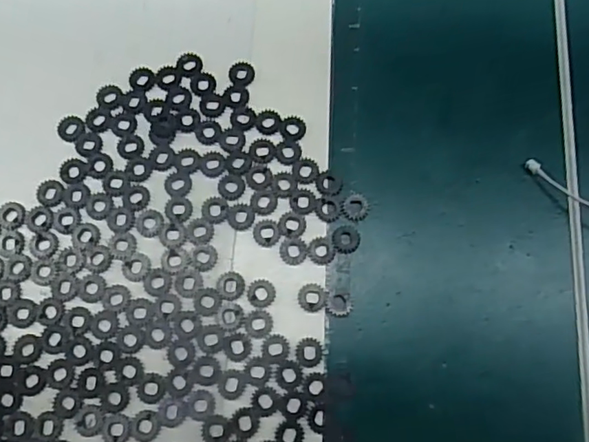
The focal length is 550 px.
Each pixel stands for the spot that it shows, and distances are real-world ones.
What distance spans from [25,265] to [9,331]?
2.5cm

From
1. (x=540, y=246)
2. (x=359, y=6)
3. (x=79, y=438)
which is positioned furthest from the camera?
(x=359, y=6)

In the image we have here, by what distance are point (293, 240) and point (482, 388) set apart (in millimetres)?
88

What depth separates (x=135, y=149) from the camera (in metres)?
0.219

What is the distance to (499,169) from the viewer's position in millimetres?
220

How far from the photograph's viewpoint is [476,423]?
0.198 metres

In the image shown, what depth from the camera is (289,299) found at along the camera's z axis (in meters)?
0.206

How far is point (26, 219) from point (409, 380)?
0.515 feet

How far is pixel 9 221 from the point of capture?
21.1 centimetres

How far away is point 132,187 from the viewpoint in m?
0.215

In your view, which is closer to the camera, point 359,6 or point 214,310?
point 214,310

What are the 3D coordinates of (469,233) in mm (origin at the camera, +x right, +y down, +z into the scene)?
(68, 5, 214)

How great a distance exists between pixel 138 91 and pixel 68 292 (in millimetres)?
84

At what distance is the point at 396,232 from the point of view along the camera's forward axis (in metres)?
0.214

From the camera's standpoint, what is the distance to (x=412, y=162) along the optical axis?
22.0 centimetres

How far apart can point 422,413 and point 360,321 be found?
3.9cm

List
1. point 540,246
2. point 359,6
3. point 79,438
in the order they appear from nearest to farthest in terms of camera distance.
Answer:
1. point 79,438
2. point 540,246
3. point 359,6

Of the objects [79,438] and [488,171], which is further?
[488,171]

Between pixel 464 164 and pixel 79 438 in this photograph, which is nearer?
pixel 79 438

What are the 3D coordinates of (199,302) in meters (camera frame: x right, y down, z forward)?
(-0.035, 0.030, 0.205)

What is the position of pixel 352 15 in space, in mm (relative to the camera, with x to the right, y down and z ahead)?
(25, -88, 236)

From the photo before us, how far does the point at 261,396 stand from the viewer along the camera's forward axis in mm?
197

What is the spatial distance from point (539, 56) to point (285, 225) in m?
0.130
